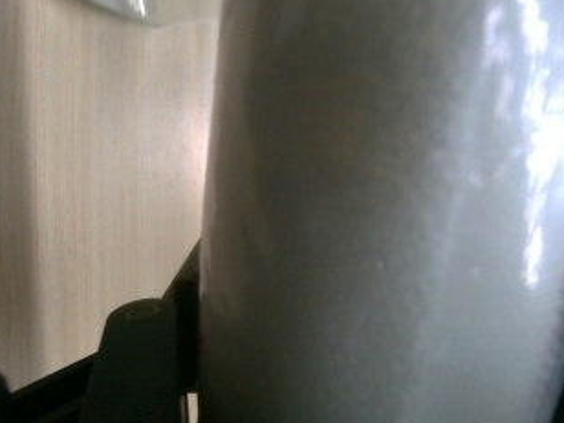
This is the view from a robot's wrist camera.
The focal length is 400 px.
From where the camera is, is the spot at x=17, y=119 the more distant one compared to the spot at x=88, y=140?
No

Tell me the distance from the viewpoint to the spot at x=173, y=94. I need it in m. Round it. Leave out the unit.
0.22

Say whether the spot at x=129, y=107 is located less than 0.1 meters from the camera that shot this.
No

